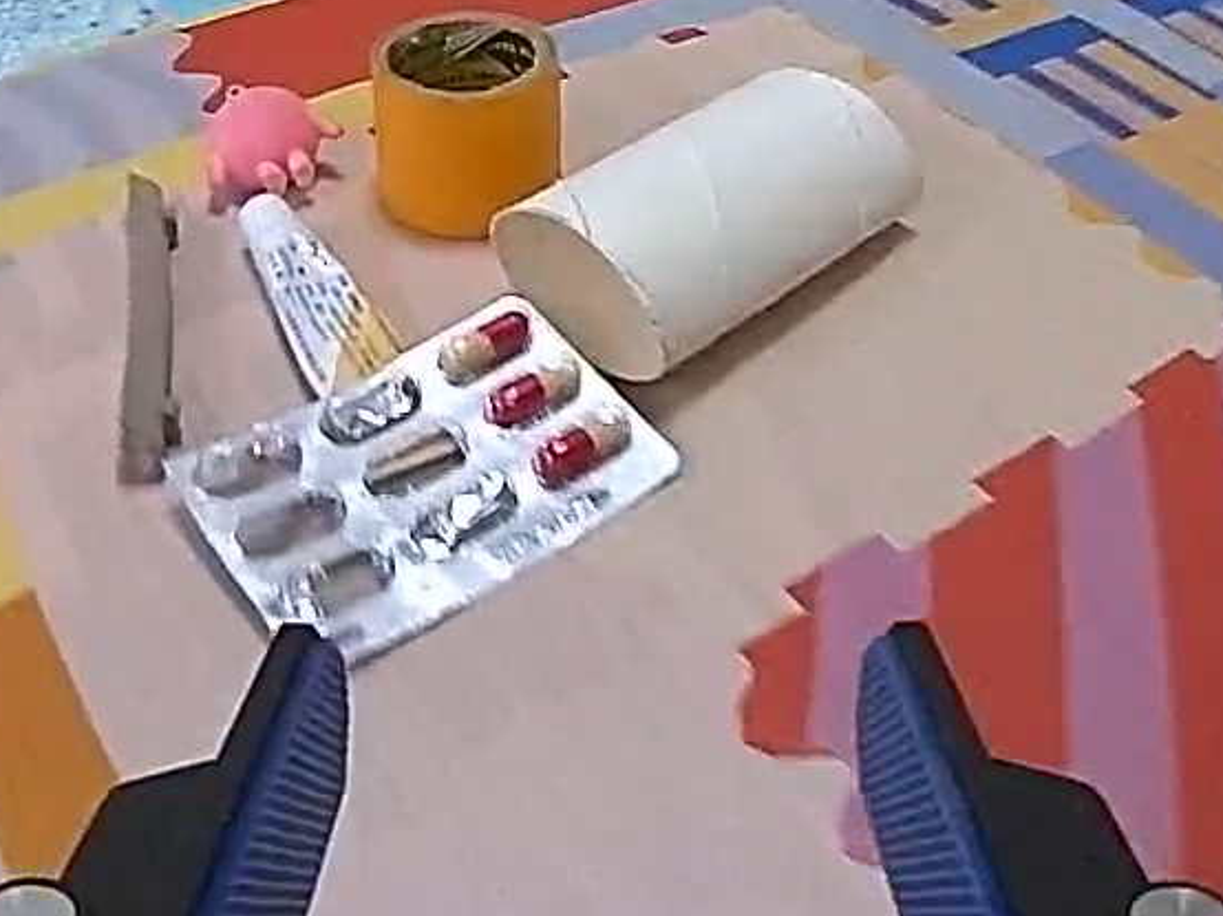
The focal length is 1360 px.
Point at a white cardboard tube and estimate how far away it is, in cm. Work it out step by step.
Location: (709, 248)
Opposite edges: (663, 128), (763, 309)
Apparent size = √((763 − 663)² + (309 − 128)²) = 207 px
Actual size ≈ 4.8 cm
Depth = focal length × actual size / apparent size = 1360 × 4.8 / 207 = 31.5 cm
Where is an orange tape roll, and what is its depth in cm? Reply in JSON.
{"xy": [466, 120], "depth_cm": 32.2}
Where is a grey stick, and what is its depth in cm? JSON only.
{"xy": [146, 354], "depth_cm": 28.7}
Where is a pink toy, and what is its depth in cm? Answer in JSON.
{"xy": [268, 140], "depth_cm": 34.4}
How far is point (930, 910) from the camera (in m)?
0.088
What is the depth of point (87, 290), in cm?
32.1
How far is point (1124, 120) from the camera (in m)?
0.395
